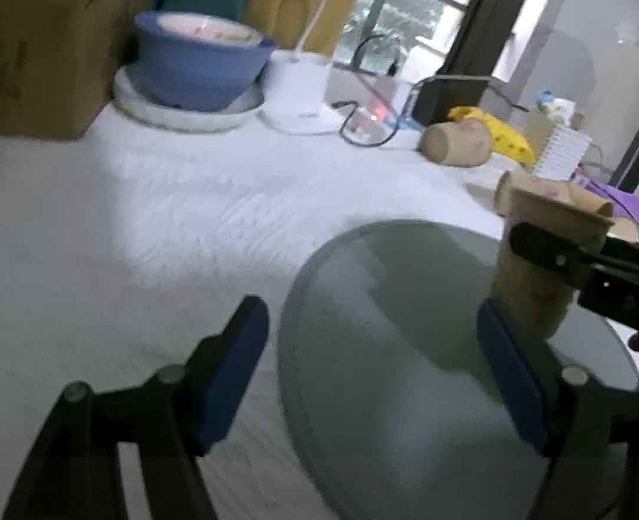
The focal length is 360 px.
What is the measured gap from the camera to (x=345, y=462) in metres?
0.142

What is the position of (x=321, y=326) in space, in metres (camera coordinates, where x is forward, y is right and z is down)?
(0.199, 0.000, 0.037)

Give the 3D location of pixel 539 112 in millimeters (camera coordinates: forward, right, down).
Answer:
(492, 372, -245)

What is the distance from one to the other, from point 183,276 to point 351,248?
0.122 meters

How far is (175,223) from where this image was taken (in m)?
0.225

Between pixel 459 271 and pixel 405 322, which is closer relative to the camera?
pixel 405 322

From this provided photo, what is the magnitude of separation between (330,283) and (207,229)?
8.8cm

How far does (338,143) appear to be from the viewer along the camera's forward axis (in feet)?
1.336

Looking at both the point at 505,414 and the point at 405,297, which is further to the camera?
the point at 405,297

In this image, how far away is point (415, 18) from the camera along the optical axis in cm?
50.3

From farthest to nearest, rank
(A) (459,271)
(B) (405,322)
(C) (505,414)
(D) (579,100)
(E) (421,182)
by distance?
1. (D) (579,100)
2. (E) (421,182)
3. (A) (459,271)
4. (B) (405,322)
5. (C) (505,414)

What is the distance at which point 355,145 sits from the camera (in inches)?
16.45

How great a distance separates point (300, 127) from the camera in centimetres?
39.0

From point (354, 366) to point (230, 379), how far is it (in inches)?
4.17

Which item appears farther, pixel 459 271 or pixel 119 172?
pixel 459 271

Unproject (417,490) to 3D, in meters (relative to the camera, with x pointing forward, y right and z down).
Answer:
(0.135, 0.039, 0.107)

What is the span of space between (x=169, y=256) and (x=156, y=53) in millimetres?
203

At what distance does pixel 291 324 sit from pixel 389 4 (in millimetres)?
553

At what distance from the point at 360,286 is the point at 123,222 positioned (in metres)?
0.162

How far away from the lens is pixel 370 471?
14.0 centimetres

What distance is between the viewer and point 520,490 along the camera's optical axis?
0.138m

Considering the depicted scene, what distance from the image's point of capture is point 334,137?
1.369ft

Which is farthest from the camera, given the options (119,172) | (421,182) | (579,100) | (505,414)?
(579,100)
